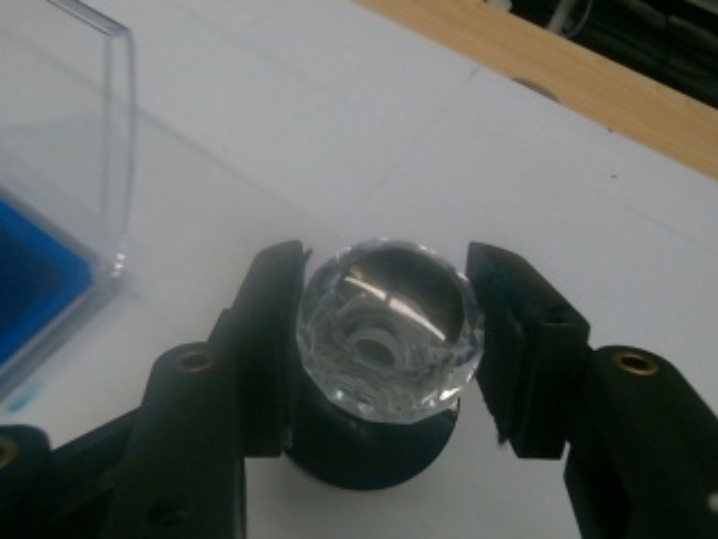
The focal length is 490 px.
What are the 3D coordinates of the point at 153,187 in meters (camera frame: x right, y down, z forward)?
(-0.090, -0.036, 0.209)

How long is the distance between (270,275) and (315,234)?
0.115 m

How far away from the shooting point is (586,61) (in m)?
0.331

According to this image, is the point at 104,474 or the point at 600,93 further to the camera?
the point at 600,93

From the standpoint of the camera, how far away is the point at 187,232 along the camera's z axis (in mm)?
199

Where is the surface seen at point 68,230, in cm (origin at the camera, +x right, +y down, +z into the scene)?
(-11.7, -1.6, 19.2)

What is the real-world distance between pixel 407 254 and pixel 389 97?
0.617 feet

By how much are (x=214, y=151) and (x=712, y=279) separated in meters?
0.234

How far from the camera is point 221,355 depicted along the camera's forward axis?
0.073 metres

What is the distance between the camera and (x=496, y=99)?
269mm

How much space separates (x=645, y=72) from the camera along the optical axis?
1.431m

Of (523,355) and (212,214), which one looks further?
(212,214)

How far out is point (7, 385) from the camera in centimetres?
15.3

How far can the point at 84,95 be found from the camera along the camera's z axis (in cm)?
23.2

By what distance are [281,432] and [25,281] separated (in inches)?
5.25

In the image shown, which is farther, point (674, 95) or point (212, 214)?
point (674, 95)

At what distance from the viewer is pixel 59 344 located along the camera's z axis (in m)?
0.166
